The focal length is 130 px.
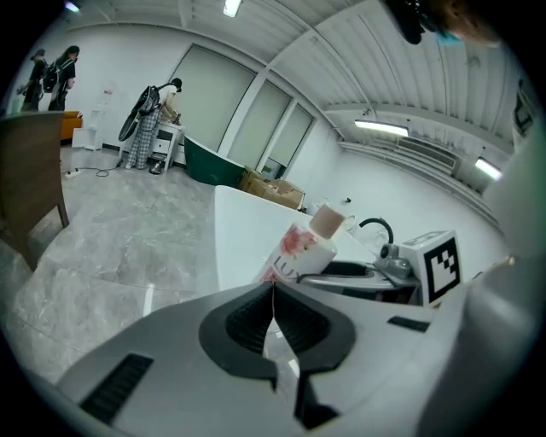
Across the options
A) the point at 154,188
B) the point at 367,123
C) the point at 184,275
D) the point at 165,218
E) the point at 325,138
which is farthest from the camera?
the point at 325,138

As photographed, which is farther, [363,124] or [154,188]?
[363,124]

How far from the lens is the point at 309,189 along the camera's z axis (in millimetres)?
3997

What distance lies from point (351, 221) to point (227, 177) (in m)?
3.10

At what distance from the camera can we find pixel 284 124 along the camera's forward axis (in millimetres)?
2743

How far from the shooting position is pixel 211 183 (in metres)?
2.33

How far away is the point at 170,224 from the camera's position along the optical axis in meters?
0.99

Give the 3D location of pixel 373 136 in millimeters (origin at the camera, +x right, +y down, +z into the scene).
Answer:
(2698, -2227, 2639)

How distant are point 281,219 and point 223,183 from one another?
6.622ft

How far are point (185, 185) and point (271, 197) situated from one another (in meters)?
1.40

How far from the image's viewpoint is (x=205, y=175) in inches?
85.03

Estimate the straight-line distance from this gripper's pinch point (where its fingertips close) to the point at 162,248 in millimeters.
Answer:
1066

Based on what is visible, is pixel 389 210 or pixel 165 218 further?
pixel 389 210

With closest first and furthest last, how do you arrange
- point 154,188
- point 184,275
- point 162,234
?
point 184,275
point 162,234
point 154,188

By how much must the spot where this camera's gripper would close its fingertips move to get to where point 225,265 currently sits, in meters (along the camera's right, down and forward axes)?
(-0.119, 0.056, 0.168)

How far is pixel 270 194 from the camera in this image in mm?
1981

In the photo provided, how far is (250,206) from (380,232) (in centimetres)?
314.0

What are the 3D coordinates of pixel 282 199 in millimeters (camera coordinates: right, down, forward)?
(147, -323, 2114)

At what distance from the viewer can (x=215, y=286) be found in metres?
0.25

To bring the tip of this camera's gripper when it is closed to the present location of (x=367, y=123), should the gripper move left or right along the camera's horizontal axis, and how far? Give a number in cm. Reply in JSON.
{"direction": "right", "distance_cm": 192.0}

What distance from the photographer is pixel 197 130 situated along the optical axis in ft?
7.27

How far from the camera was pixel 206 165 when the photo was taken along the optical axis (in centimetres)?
204.4

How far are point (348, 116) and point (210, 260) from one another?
13.217 feet

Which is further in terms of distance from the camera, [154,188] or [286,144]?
[286,144]

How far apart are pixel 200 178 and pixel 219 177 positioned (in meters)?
0.38

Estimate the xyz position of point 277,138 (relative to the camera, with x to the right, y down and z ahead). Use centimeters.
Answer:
(9.3, -198.2, 288.5)

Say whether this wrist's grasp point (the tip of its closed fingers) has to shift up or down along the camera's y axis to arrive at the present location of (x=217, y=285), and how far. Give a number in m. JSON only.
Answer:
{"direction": "down", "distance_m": 0.085}
